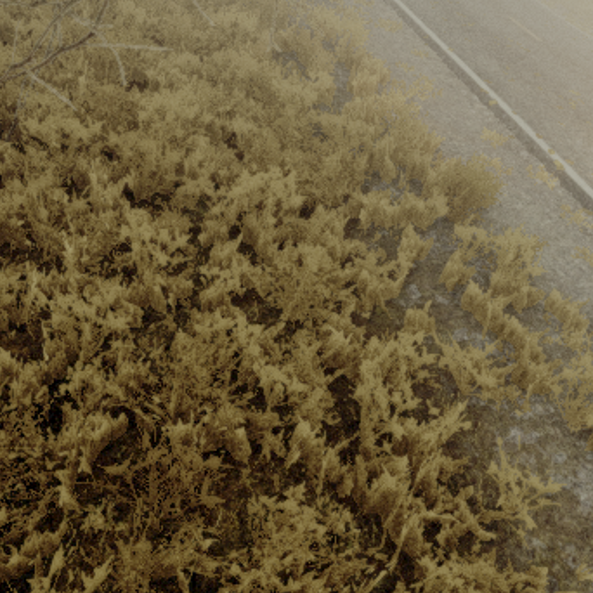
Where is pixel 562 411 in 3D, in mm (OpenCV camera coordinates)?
(2209, 942, 4459)

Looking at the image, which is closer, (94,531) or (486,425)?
(94,531)

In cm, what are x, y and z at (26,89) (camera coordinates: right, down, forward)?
(-261, -208, 570)

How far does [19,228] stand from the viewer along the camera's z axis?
4.68 meters

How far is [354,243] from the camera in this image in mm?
5593

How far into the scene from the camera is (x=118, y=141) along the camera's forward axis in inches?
199

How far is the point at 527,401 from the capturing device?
440cm

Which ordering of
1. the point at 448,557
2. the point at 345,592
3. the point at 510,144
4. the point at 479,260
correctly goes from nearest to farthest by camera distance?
the point at 345,592
the point at 448,557
the point at 479,260
the point at 510,144

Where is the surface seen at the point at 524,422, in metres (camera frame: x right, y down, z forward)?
(1.86, 1.00, 4.43)

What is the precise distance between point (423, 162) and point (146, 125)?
10.4 feet

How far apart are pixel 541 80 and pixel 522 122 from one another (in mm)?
2476

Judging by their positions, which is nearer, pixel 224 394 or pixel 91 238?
pixel 224 394

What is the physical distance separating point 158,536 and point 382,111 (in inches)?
217

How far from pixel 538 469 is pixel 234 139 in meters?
4.80

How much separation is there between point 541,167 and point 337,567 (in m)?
6.37

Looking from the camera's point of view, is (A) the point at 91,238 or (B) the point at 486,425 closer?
(B) the point at 486,425

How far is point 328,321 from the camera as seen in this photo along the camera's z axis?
4.63 m

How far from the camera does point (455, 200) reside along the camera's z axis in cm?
570

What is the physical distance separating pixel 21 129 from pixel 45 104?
511mm

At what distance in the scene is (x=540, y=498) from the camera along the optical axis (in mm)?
4032

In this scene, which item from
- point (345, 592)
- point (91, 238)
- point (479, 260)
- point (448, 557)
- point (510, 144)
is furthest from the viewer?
point (510, 144)

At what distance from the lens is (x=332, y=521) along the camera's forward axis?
3655 mm

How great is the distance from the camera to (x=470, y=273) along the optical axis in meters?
5.27
